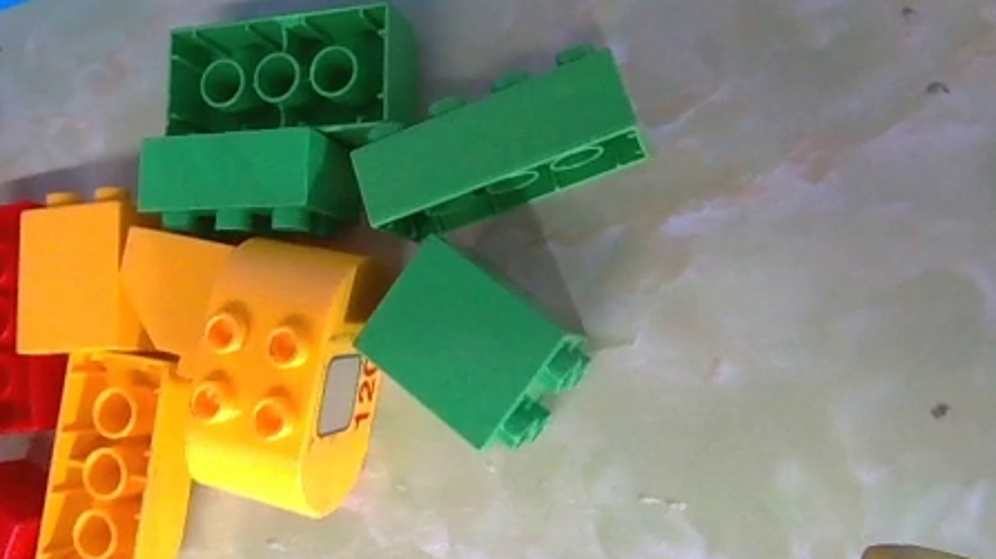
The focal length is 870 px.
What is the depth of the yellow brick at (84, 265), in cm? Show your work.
Real size ≈ 3.8 cm
Endpoints: (84, 203), (84, 350)
Apparent size = 350 − 203 = 147 px
Depth = focal length × real size ÷ apparent size = 870 × 3.8 ÷ 147 = 22.5 cm
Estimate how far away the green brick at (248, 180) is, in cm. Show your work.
Real size ≈ 2.4 cm
Endpoints: (248, 132), (248, 230)
Apparent size = 230 − 132 = 98 px
Depth = focal length × real size ÷ apparent size = 870 × 2.4 ÷ 98 = 21.3 cm
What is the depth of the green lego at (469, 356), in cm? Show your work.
Real size ≈ 3.2 cm
Endpoints: (431, 410), (515, 292)
Apparent size = √((515 − 431)² + (410 − 292)²) = 145 px
Depth = focal length × real size ÷ apparent size = 870 × 3.2 ÷ 145 = 19.2 cm
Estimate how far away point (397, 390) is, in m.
0.226
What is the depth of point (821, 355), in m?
0.196
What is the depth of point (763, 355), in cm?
20.0
